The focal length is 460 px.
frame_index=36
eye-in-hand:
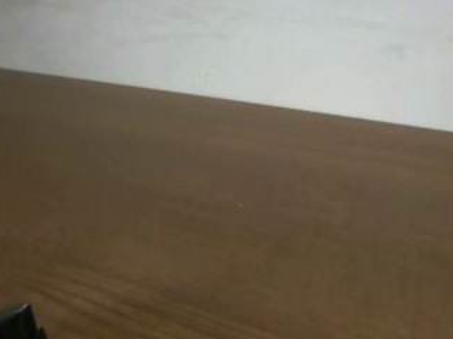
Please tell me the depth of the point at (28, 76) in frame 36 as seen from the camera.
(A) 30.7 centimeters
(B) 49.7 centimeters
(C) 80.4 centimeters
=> (C)
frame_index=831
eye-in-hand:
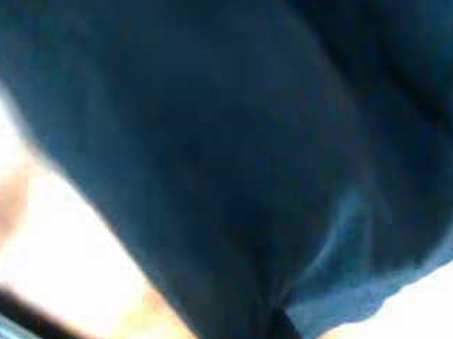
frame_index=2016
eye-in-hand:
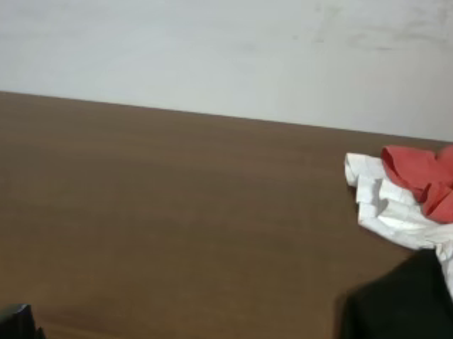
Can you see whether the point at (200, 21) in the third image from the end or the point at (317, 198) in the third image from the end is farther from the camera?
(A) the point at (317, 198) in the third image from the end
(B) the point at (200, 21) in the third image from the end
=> (B)
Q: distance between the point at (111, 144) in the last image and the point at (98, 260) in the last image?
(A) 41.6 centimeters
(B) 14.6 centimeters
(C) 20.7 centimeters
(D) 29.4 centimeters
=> (C)
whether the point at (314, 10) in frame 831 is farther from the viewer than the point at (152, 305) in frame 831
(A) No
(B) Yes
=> (A)
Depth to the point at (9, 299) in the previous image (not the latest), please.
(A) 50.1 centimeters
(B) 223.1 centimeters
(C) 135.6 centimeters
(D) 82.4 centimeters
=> (A)
